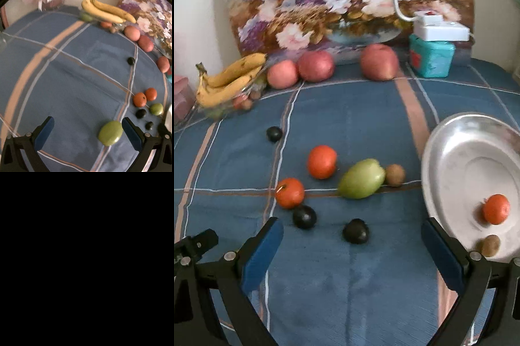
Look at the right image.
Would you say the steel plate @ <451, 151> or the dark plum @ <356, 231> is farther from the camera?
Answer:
the steel plate
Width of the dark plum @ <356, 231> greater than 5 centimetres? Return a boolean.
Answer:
false
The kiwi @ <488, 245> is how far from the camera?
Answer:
13.4 centimetres
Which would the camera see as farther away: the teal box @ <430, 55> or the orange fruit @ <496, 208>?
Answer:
the teal box
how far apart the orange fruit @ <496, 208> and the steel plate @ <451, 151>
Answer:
10.1 centimetres
